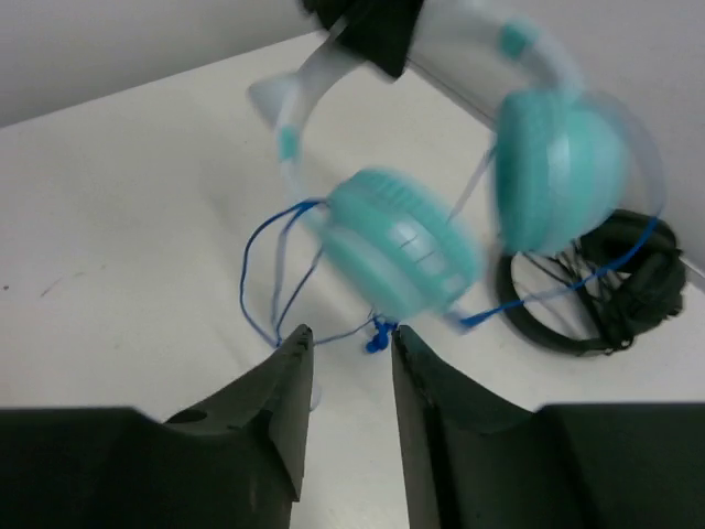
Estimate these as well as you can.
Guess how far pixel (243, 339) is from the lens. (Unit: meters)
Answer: 0.407 meters
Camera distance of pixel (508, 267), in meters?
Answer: 0.451 meters
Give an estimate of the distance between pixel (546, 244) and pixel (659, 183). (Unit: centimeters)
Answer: 44.7 centimeters
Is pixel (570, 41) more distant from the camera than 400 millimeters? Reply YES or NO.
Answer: YES
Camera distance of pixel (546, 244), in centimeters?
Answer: 22.2 centimeters
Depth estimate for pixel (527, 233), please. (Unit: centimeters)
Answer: 21.8 centimeters
